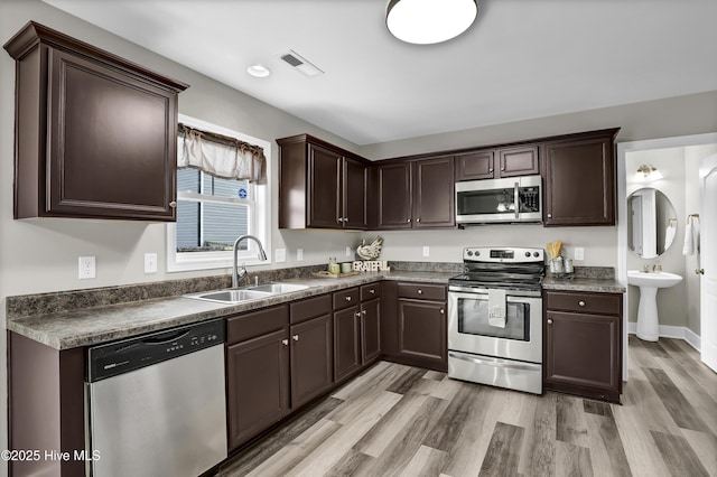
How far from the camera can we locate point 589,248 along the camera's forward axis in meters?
3.43

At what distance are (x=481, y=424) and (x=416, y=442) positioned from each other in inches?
21.5

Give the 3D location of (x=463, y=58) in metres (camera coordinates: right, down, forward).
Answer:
(0.72, -1.24, 2.46)

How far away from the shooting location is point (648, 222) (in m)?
4.77

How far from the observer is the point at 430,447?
2.26m

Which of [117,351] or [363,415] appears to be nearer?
[117,351]

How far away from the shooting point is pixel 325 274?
12.0 ft

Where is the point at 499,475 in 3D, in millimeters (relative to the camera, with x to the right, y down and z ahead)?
(785, 1323, 1986)

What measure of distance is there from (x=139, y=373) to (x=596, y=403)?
126 inches

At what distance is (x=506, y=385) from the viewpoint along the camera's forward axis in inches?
122

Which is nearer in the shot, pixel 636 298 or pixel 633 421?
pixel 633 421

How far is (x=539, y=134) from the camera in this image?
368 centimetres

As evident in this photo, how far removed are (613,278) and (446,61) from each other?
252cm

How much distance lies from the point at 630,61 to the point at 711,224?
2.05 m

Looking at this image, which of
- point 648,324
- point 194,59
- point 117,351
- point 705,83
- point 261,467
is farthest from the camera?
point 648,324

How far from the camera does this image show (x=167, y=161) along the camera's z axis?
6.81 feet

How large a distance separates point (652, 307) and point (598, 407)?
8.03 ft

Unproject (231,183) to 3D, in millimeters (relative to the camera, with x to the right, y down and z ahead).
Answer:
(-1072, -468, 3000)

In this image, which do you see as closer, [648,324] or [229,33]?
[229,33]

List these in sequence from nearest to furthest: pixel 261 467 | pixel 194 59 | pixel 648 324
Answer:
pixel 261 467, pixel 194 59, pixel 648 324

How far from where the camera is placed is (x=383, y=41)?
224cm

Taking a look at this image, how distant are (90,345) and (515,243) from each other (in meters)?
3.60

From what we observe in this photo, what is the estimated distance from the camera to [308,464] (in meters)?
2.09
